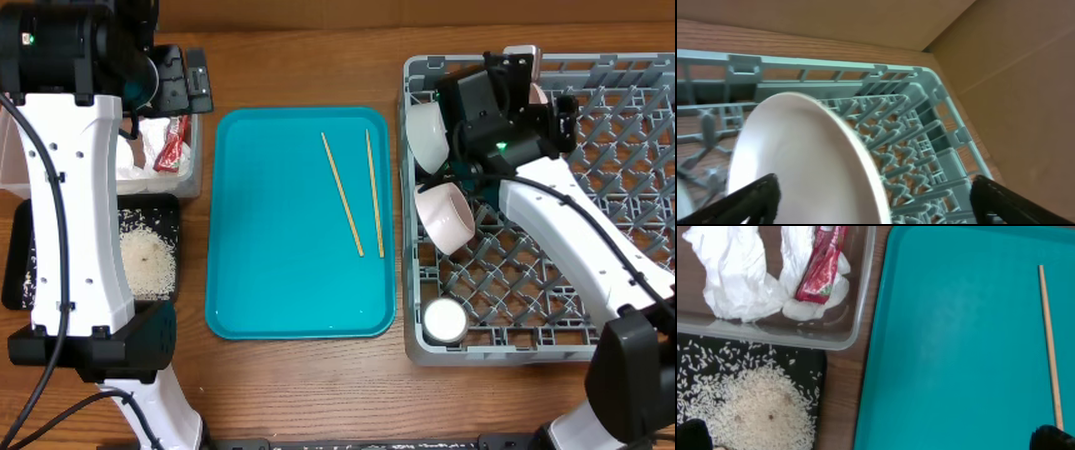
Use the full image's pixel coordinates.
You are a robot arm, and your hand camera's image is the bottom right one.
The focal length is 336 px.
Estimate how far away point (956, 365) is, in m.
0.40
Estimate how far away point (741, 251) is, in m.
0.39
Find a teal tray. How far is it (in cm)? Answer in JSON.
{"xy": [953, 392], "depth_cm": 40.3}
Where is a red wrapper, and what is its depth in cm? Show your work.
Pixel: (821, 252)
Opposite edges: (815, 239), (841, 248)
Span in pixels = √((841 − 815)² + (248 − 239)²) = 28 px
Physical span ≈ 3.2 cm
Depth = focal length × physical span ÷ span in pixels = 336 × 3.2 ÷ 28 = 38.4 cm
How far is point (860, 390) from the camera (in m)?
0.41
